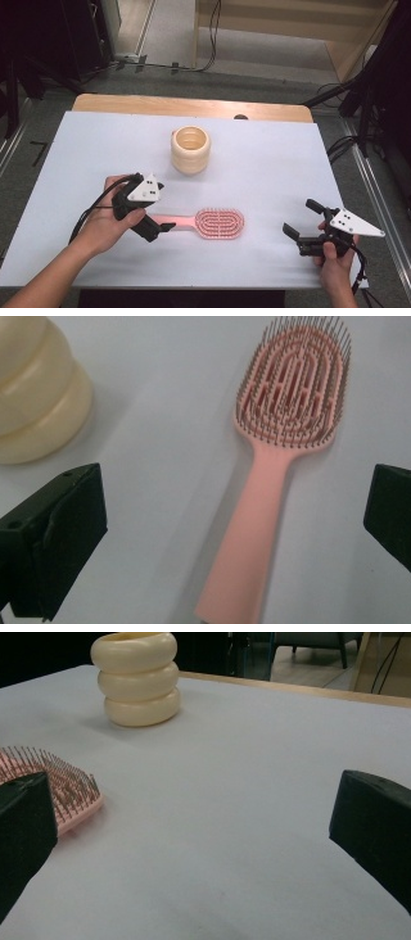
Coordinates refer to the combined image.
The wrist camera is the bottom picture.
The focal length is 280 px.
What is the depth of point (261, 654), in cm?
187.6
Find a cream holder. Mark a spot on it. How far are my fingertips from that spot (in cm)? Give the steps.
Where the fingertips would meet: at (195, 802), depth ≈ 11.2 cm
Cream holder: at (137, 677), depth ≈ 31.5 cm
Forward = object depth - fingertip depth = 31.5 - 11.2 = 20.3 cm
Right of the fingertips ≈ -4.8 cm
Down from the fingertips ≈ -12.9 cm
Straight-line distance = √(forward² + right² + down²) = √(20.3² + (-4.8)² + (-12.9)²) = 24.5 cm
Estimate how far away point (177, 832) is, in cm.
19.6
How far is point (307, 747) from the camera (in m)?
0.272
